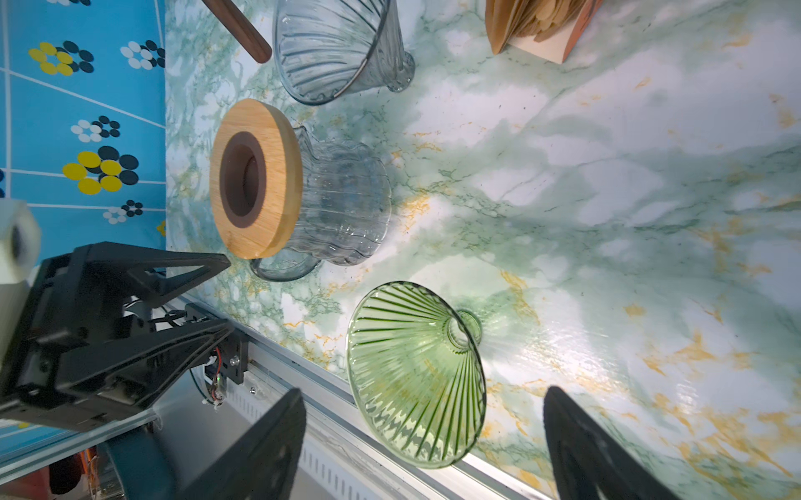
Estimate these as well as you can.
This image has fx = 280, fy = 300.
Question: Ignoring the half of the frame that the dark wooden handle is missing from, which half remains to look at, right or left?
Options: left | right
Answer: left

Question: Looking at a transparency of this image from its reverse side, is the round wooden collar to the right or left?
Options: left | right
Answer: right

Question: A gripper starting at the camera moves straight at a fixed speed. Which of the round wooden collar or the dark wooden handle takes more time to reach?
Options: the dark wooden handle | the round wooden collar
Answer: the dark wooden handle

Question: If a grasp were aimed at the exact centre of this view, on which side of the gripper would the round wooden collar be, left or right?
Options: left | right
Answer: left

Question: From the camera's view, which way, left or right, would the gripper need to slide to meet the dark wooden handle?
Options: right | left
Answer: left

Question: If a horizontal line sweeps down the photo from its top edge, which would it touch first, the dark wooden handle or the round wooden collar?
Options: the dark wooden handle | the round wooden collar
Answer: the dark wooden handle

